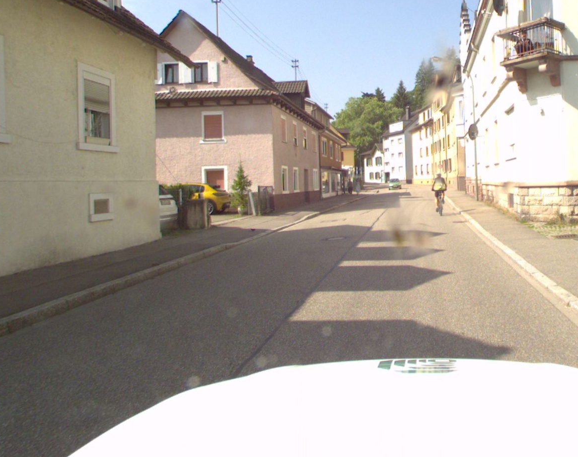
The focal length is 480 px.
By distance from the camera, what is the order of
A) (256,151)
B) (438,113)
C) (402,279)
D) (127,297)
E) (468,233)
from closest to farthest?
(402,279), (127,297), (468,233), (256,151), (438,113)

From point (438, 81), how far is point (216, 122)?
45014 mm

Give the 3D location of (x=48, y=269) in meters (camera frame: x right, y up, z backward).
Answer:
(-4.20, -0.68, -10.44)

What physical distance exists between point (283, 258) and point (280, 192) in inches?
605

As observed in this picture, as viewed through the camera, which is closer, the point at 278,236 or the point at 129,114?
the point at 129,114

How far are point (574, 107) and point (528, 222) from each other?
359 cm

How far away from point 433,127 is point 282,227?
53.8m

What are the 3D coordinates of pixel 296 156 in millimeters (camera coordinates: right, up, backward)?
(641, 4142, -28796)

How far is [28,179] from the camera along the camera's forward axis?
1025 centimetres

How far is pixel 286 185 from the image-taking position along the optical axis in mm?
27122

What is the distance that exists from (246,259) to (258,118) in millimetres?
14696

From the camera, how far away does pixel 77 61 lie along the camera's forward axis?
11.4 m

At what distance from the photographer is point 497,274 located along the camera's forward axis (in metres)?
7.07

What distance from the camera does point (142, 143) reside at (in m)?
13.8

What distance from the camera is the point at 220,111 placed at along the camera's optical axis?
24.8 metres

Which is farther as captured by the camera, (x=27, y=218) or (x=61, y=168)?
(x=61, y=168)

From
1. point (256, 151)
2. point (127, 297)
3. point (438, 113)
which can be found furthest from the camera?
point (438, 113)

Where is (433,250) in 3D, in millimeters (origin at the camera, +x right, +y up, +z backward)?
(3034, -481, -9769)

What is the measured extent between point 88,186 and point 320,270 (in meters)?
6.04

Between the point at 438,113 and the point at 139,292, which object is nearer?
the point at 139,292

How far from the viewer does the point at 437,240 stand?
11279mm

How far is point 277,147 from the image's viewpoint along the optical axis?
25.2 m

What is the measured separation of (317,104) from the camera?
37.7 m
